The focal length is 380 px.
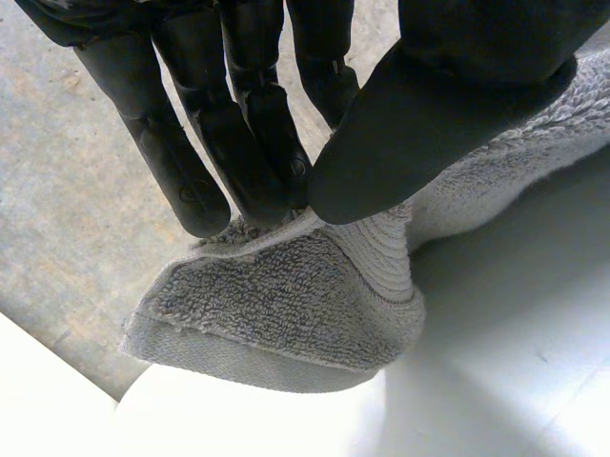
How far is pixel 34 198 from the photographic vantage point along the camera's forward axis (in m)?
0.566

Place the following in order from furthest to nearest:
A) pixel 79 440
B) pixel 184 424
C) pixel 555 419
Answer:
pixel 79 440, pixel 184 424, pixel 555 419

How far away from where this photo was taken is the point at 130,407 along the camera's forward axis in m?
0.563

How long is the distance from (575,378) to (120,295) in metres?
0.625

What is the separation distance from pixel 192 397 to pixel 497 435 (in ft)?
1.184

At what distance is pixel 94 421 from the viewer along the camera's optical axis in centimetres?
54.6

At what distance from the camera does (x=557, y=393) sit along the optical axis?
0.172m

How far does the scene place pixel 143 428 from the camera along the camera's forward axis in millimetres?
468

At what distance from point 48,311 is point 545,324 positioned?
2.210ft

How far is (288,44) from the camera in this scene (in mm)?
641

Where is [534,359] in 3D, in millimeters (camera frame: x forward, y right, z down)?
(191, 117, 66)

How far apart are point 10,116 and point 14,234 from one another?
175mm

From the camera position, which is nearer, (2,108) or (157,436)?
(157,436)

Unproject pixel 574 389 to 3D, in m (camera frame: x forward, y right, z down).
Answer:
(0.168, 0.122, 0.072)

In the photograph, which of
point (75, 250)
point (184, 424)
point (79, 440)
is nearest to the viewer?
point (184, 424)

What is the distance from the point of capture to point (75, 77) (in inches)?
22.00

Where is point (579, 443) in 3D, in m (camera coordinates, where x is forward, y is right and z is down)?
(0.154, 0.113, 0.088)

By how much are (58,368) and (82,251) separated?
183mm

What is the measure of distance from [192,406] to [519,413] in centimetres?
35.9

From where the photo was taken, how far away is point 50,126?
559 mm

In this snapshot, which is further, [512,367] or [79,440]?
[79,440]

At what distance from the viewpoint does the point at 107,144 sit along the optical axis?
583 millimetres

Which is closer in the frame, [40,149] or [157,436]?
[157,436]
